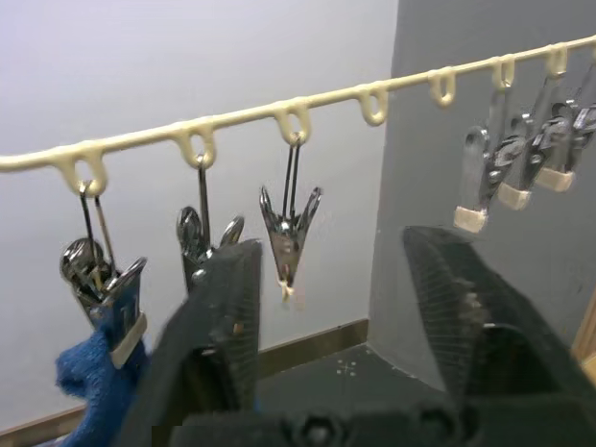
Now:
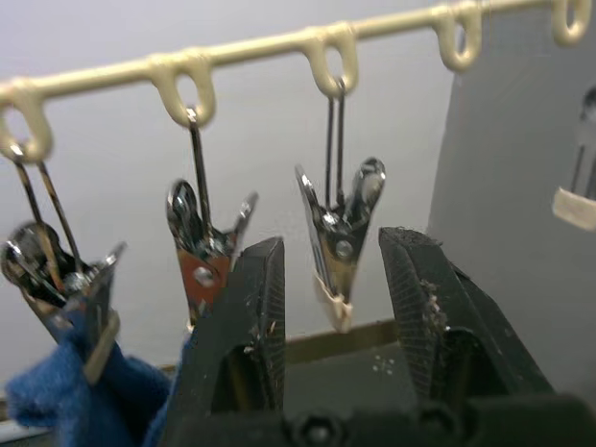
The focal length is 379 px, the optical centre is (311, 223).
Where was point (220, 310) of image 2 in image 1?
on the gripper
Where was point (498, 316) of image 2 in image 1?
on the gripper
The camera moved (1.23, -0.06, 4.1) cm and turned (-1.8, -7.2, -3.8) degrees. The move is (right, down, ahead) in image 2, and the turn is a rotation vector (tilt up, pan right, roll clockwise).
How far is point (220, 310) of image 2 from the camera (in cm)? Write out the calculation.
Match in image 1: it moves with the camera, so can't triangulate
Depth ≈ 7.2 cm
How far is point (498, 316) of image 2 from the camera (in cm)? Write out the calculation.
Match in image 1: it moves with the camera, so can't triangulate
Depth ≈ 6.8 cm
